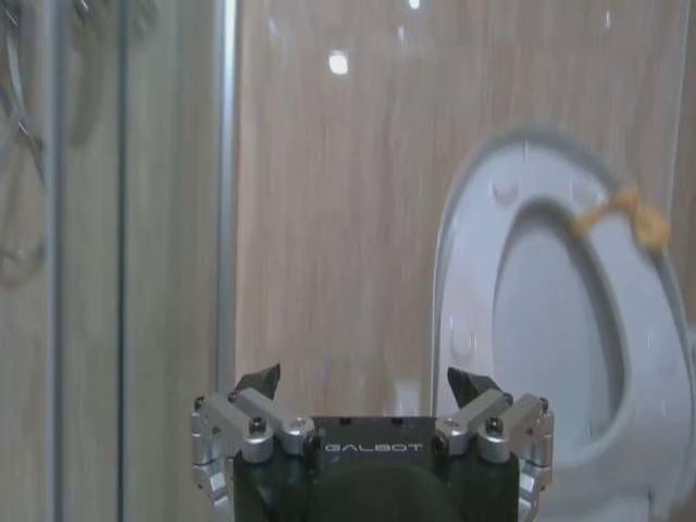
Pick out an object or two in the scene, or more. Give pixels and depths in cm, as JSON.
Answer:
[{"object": "lid", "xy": [549, 315], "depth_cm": 58.4}]

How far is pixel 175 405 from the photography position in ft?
2.163

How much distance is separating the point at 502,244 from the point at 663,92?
0.655 metres

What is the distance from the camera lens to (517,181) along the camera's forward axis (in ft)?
1.902

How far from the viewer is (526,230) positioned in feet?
1.949

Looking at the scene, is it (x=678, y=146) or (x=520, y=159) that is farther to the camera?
(x=678, y=146)

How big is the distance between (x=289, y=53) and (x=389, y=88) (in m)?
0.246

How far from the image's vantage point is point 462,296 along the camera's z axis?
54.0 cm

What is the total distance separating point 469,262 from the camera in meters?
0.554

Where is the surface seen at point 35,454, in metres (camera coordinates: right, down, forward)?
(-0.697, 0.316, 0.785)

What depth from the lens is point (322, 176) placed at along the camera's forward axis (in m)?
0.837

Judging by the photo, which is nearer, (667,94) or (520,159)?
(520,159)

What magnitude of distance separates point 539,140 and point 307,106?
504 millimetres

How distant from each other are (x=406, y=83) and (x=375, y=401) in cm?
57.5

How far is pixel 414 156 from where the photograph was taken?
33.22 inches

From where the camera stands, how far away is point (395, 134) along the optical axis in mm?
843

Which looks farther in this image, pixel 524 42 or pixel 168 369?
pixel 524 42

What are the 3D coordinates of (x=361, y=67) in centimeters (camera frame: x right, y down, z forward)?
(3.0, -35.3, 84.0)
